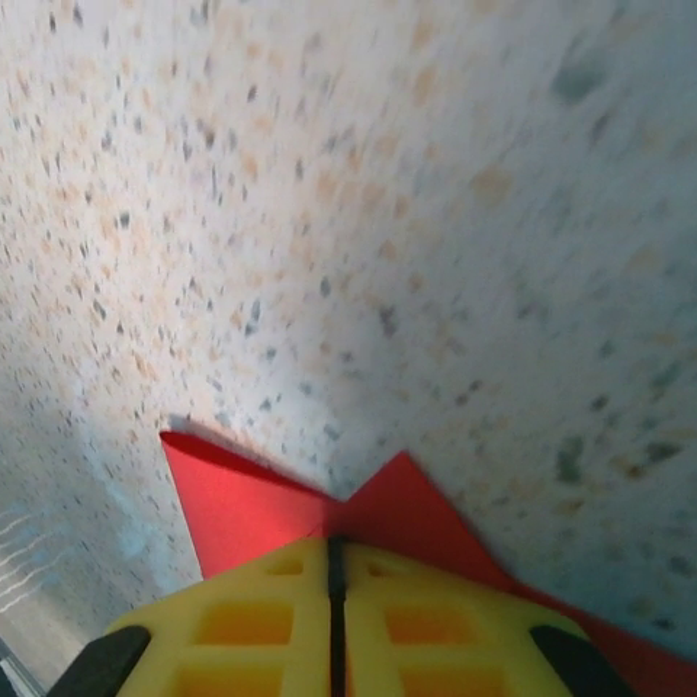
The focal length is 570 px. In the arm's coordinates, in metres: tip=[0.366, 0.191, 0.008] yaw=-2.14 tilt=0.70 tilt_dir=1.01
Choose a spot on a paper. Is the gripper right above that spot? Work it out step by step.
Paper: at (243, 501)
Going straight down, the gripper lands at: (346, 558)
Offset right in the picture ≈ -0.024 m
Offset up in the picture ≈ 0.000 m
Picture right, in the arm's axes = (cos(yaw), sin(yaw)) = (cos(-2.14), sin(-2.14)) = (-0.539, -0.842)
Picture up, in the arm's axes = (-sin(yaw), cos(yaw)) = (0.842, -0.539)
Move = offset right * picture right + offset up * picture up = -0.024 * (-0.539, -0.842) + 0.000 * (0.842, -0.539) = (0.013, 0.020) m
New position = tip + move = (0.366, 0.191) + (0.013, 0.020) = (0.379, 0.211) m
Length of the move = sqrt(0.013^2 + 0.020^2) = 0.024 m
Lined up (within 0.02 m)? 0.024 >= 0.02, so no
